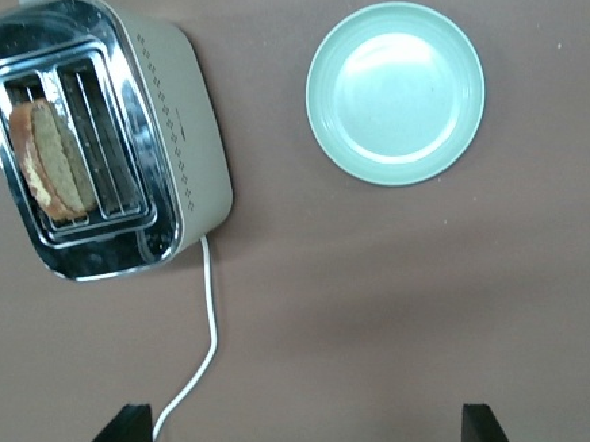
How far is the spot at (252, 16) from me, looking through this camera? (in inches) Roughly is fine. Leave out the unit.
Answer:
24
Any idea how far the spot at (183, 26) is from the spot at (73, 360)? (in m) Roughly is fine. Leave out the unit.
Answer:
0.48
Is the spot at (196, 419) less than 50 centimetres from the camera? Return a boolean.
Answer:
false
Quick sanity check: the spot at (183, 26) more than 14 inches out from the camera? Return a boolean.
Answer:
true
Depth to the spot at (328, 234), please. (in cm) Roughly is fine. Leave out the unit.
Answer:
65
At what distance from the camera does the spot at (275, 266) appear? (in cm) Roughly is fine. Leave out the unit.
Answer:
67
